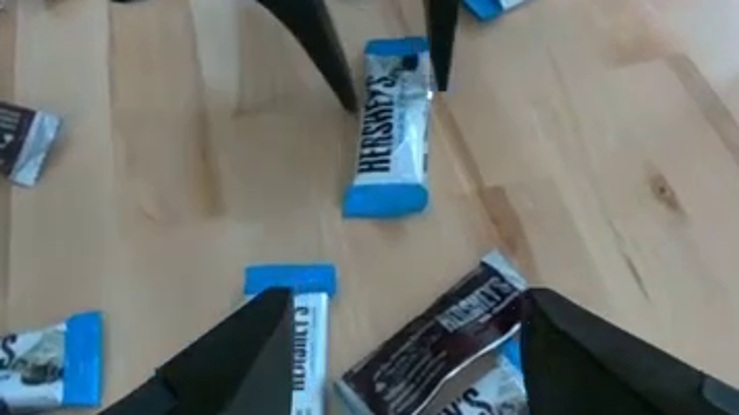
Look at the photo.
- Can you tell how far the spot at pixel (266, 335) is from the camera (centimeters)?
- Around 8.6 cm.
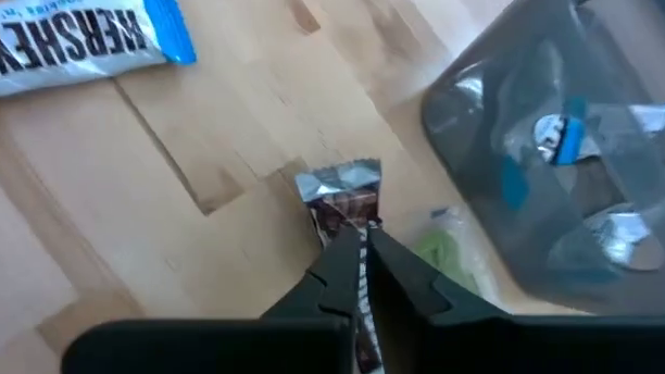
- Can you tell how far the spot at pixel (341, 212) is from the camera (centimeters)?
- Around 12.8 cm.
